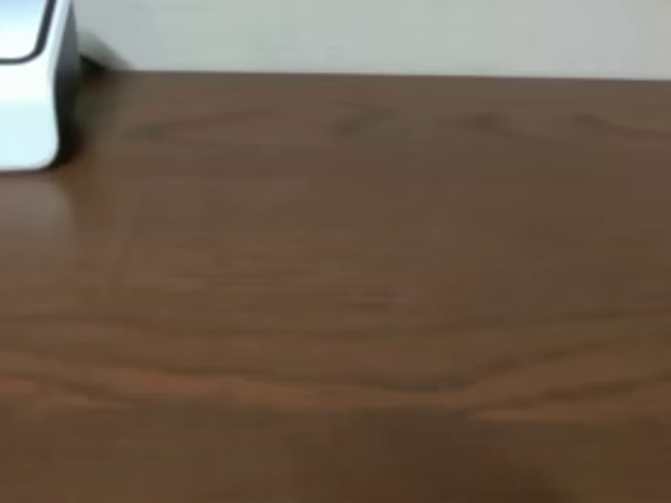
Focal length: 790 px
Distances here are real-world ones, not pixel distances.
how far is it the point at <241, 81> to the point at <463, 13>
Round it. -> Approx. 17 centimetres.
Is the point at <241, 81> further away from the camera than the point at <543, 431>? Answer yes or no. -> Yes.
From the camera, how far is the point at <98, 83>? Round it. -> Approx. 58 centimetres.
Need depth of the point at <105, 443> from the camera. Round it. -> Approx. 31 centimetres.
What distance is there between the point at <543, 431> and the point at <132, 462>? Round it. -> Approx. 16 centimetres.
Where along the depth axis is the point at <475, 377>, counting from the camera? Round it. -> Approx. 34 centimetres.
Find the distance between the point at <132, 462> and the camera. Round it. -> Approx. 30 centimetres.
